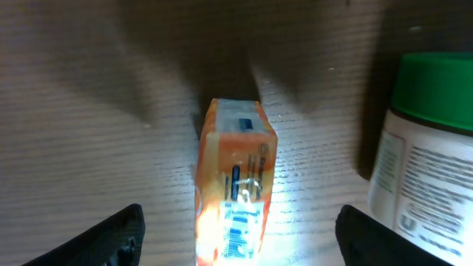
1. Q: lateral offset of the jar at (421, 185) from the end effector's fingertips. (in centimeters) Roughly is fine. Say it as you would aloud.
right by seven centimetres
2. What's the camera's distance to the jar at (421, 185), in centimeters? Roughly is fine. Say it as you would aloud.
nine centimetres
